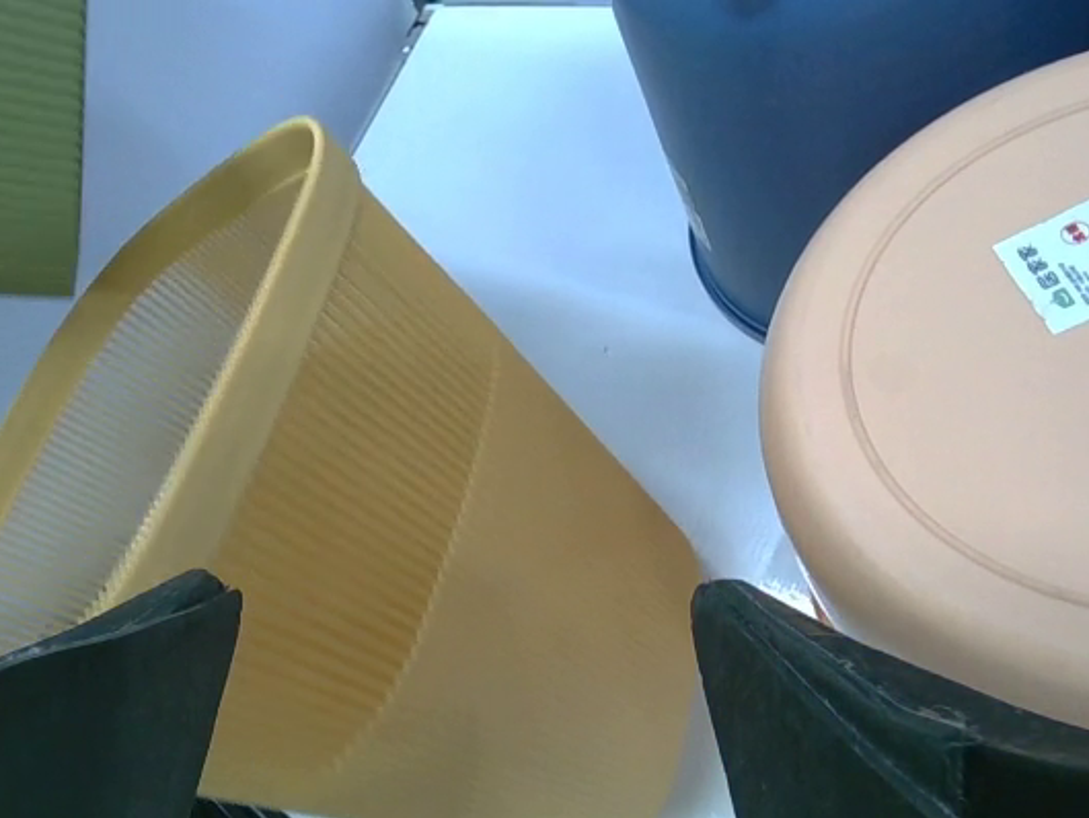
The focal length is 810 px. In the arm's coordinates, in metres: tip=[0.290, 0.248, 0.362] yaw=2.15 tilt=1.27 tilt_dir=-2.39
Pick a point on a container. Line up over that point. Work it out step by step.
Container: pixel (779, 97)
Where the gripper would land: (649, 665)
Gap right in the image ≈ 0.059 m
Gap up in the image ≈ 0.230 m
Image right, in the arm's axes = (cos(yaw), sin(yaw)) = (cos(2.15), sin(2.15)) = (-0.547, 0.837)
Image up, in the arm's axes = (-sin(yaw), cos(yaw)) = (-0.837, -0.547)
Move = gap right × image right + gap up × image up = 0.059 × (-0.547, 0.837) + 0.230 × (-0.837, -0.547) = (-0.225, -0.076) m
New position = tip + move = (0.290, 0.248) + (-0.225, -0.076) = (0.065, 0.172) m
Distance to move = √((-0.225)² + (-0.076)²) = 0.237 m
Lined up before the move (within 0.02 m)? 0.237 ≥ 0.02, so no
